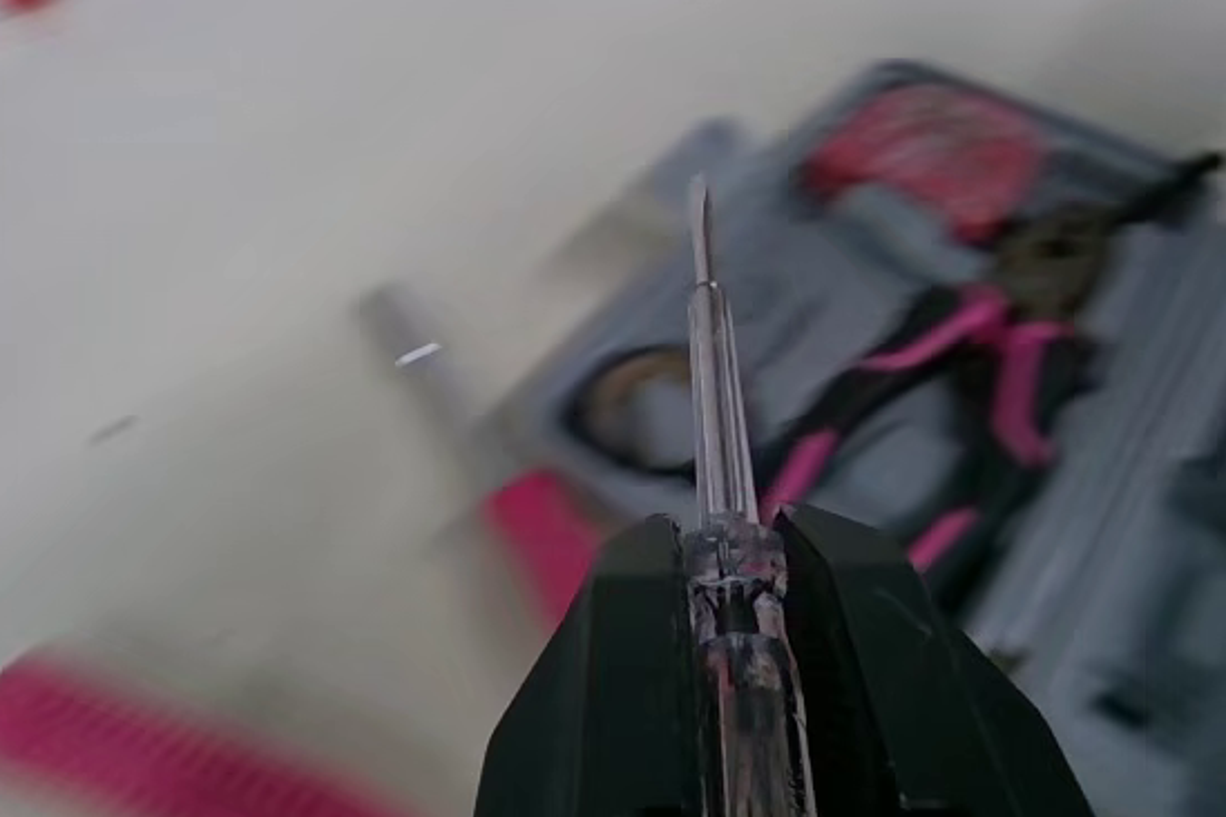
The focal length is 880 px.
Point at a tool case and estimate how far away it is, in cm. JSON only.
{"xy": [816, 277], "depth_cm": 24.6}
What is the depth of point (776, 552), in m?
0.092
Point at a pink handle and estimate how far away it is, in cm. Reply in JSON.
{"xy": [182, 780], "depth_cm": 17.2}
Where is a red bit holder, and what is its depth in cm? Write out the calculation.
Location: (961, 150)
Endpoints: (838, 129), (1032, 185)
Size in pixels = sqrt((1032 - 838)^2 + (185 - 129)^2) = 202 px
True size: about 6.2 cm
Distance from the camera = focal length * true size / size in pixels = 880 * 6.2 / 202 = 27.0 cm
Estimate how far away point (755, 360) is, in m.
0.229
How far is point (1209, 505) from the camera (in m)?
0.206
